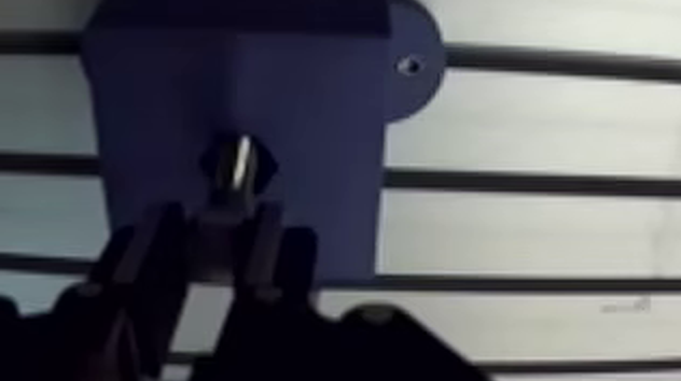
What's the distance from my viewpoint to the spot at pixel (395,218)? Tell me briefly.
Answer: I'd say 12.1 inches.
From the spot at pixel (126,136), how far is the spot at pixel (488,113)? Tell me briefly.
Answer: The distance is about 5.1 inches.
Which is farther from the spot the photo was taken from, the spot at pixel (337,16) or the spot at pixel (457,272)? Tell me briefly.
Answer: The spot at pixel (457,272) is the farther one.
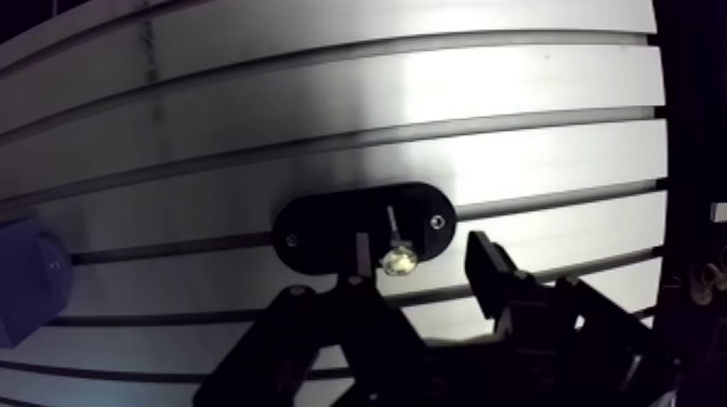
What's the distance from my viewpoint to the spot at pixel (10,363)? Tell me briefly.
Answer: I'd say 11.3 inches.
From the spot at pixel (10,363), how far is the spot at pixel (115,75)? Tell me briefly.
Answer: The distance is about 12.1 inches.
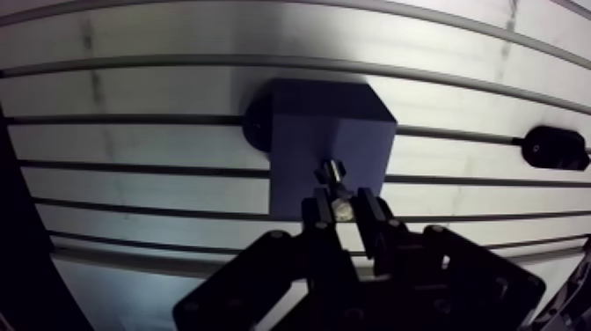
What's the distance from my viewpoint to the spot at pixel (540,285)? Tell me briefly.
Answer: I'd say 3.5 inches.
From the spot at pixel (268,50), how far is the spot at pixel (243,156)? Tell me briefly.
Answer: The distance is about 3.7 inches.
